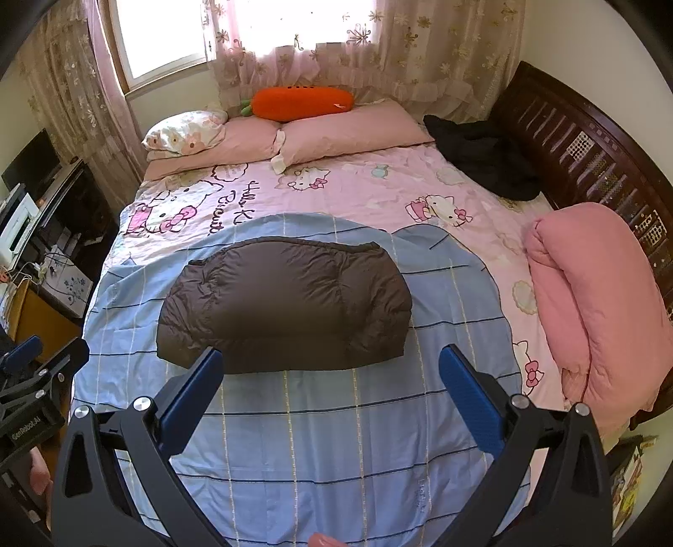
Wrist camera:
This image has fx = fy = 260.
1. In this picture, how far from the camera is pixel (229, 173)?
Estimated at 95.5 centimetres.
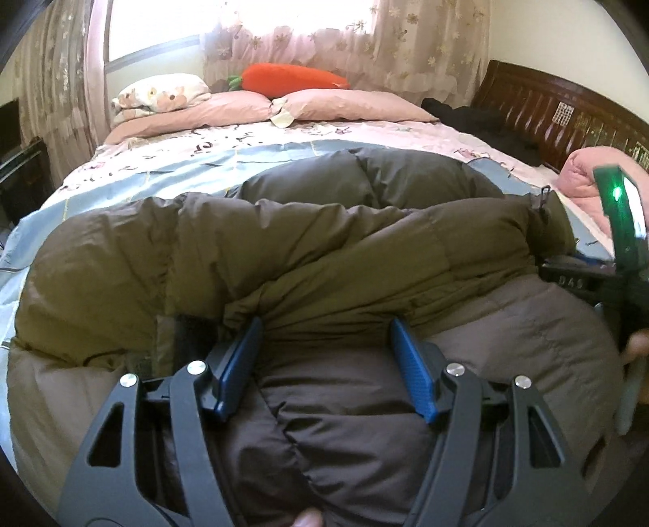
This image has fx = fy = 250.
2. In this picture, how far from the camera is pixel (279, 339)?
Estimated at 10.4 centimetres.
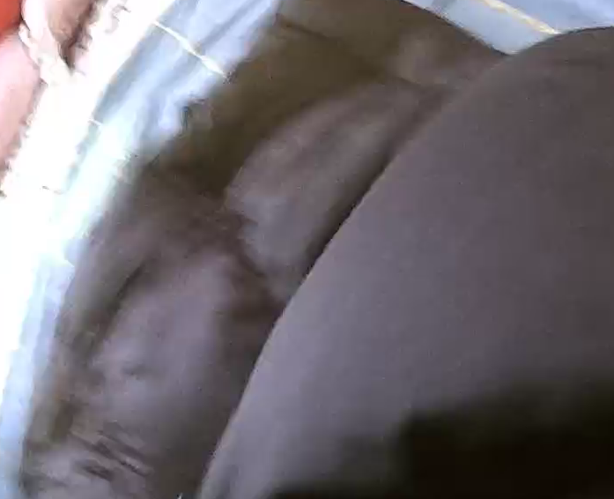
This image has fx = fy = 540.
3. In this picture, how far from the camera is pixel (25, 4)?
Estimated at 87.6 centimetres.
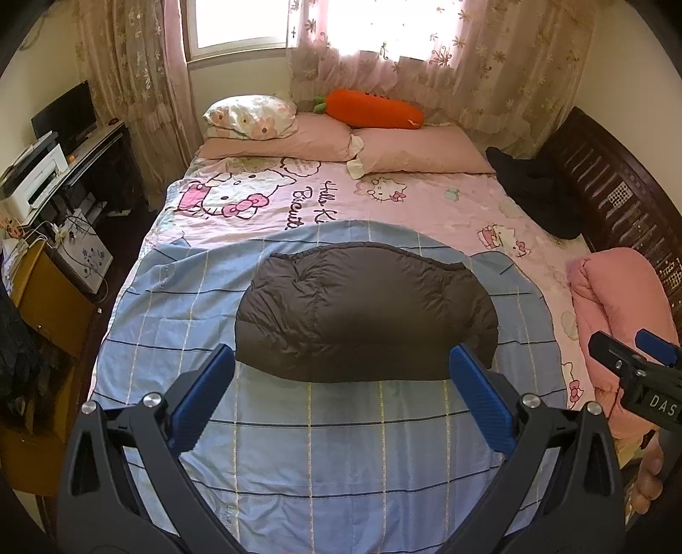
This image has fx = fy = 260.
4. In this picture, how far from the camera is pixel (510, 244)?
Estimated at 80.9 centimetres.
